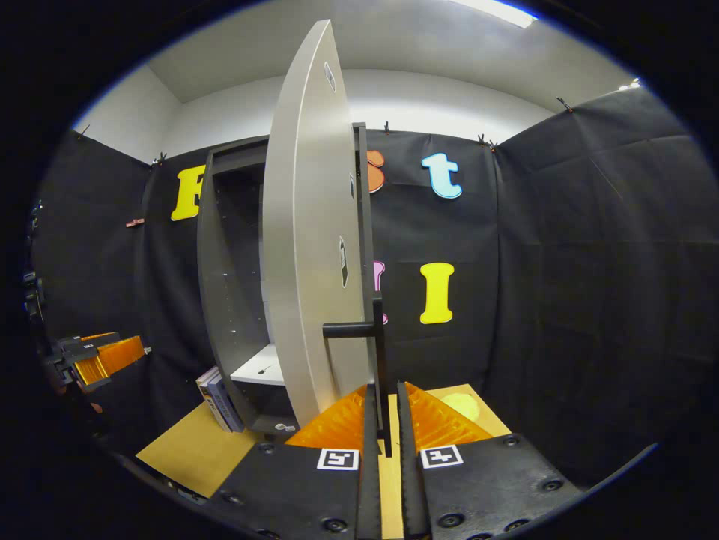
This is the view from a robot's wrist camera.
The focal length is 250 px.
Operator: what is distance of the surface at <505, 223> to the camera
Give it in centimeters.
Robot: 93 centimetres
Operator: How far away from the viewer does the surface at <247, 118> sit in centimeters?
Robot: 88 centimetres
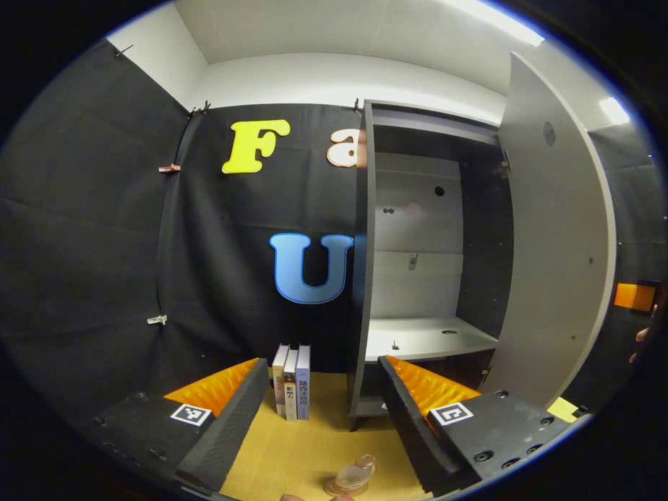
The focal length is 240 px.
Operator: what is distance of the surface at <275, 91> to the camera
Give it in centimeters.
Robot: 89 centimetres
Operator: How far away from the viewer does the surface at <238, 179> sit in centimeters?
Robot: 83 centimetres
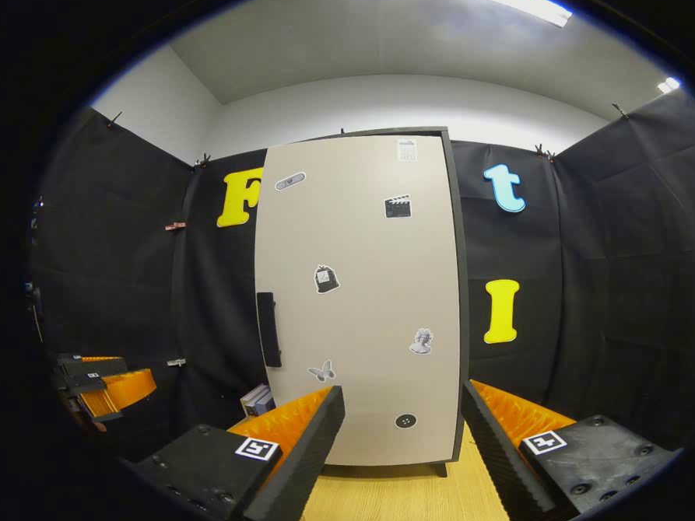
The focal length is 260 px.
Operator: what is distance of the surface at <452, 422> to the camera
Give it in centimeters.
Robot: 35 centimetres
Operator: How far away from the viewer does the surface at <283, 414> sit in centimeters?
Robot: 10 centimetres
